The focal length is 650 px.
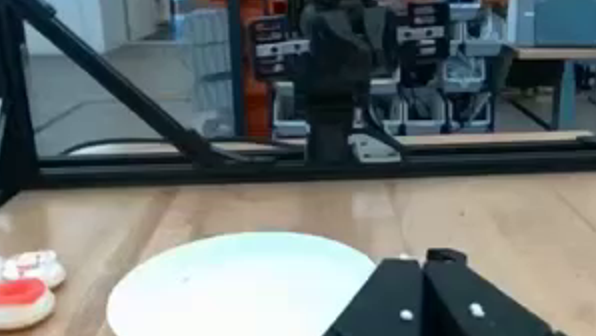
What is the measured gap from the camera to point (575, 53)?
7.076ft

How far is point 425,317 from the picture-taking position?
0.083 meters

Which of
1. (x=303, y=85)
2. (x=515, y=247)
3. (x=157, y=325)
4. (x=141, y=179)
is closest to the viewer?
(x=157, y=325)

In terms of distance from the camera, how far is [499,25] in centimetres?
233.3

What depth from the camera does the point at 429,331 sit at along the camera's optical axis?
85mm

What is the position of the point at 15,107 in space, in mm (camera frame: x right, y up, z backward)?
(-312, 68, -746)

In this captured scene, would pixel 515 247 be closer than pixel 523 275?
No

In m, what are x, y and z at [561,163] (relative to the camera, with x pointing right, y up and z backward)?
(0.318, 0.006, -0.756)

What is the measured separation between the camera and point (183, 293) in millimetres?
509

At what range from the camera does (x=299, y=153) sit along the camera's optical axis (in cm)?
80.9

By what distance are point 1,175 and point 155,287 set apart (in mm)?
336

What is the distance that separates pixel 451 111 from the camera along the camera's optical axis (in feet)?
7.714

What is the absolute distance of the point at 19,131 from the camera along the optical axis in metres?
0.755

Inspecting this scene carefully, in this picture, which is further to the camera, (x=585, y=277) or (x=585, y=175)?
(x=585, y=175)

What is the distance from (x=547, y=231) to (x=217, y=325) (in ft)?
1.058

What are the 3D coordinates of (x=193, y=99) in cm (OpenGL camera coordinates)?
(-45.4, 30.4, -290.5)

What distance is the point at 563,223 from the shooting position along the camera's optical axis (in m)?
0.611

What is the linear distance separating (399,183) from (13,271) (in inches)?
16.02

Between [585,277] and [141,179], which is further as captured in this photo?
[141,179]

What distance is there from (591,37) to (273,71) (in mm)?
1954

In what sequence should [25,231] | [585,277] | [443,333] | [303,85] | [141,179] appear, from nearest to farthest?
1. [443,333]
2. [585,277]
3. [25,231]
4. [303,85]
5. [141,179]

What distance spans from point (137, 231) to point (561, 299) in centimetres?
39.3

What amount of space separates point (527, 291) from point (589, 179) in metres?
0.294
